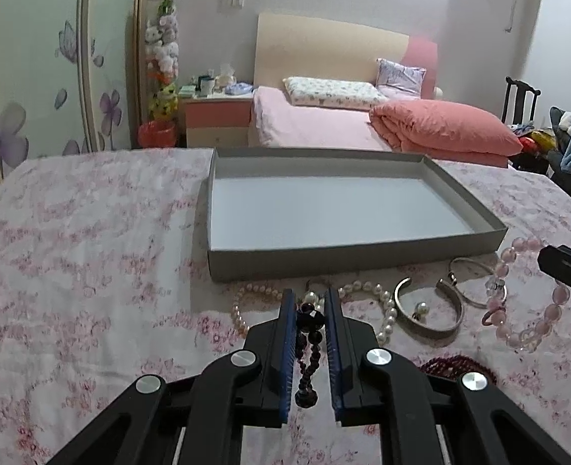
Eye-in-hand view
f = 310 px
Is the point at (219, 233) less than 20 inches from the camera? Yes
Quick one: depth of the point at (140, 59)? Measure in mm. Close to 1768 millimetres.
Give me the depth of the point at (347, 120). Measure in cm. Close to 166.9 centimetres.
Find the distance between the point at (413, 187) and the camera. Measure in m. About 0.425 metres.
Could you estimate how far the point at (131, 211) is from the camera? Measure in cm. Depth: 32.7 centimetres.
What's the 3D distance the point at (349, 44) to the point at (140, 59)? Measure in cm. Best guess: 152.4 centimetres.
